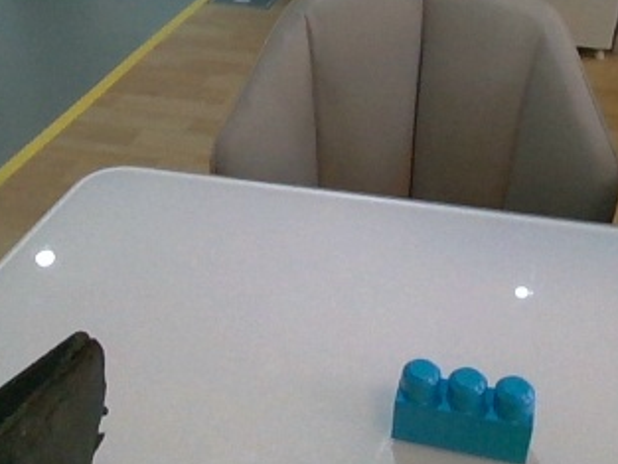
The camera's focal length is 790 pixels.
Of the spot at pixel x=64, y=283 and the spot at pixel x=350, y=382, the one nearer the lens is the spot at pixel x=350, y=382.
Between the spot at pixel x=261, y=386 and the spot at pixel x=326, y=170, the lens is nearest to the spot at pixel x=261, y=386.
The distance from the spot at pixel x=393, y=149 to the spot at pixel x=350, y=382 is 39 cm.
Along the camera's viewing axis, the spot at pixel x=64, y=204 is 85 cm out.
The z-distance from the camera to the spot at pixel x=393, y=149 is 93 cm.
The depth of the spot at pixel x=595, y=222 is 86 cm.
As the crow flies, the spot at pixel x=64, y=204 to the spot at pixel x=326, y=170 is 30 cm.
